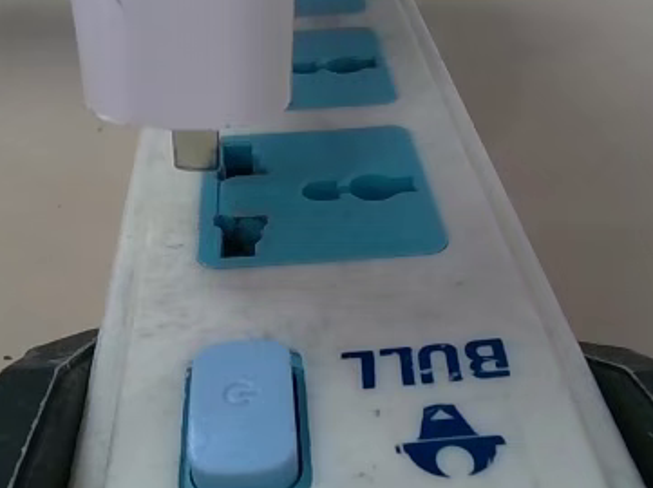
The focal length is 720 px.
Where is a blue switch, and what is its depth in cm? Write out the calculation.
Location: (239, 405)
Edges: (187, 419), (295, 419)
Apparent span = 295 - 187 = 108 px
Actual span: about 1.0 cm
Distance = focal length * actual span / apparent span = 720 * 1.0 / 108 = 6.7 cm
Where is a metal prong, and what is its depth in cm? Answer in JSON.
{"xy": [196, 147], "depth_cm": 10.4}
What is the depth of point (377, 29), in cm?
14.3
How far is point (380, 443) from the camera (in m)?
0.069
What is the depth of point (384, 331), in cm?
7.8
